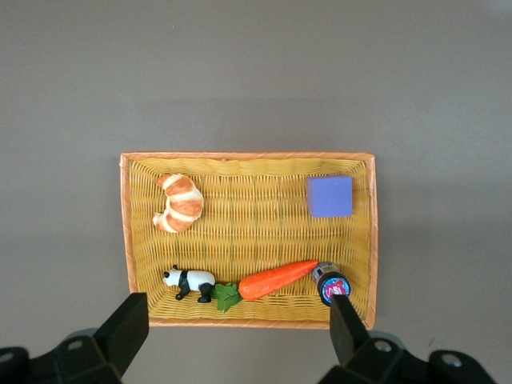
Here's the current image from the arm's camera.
Q1. Measure how far the orange-yellow tray located at <247, 158> is from the gripper's fingertips. I need it in millimetres. A rough figure will do. Spell it out.
A1. three hundred thirty-four millimetres

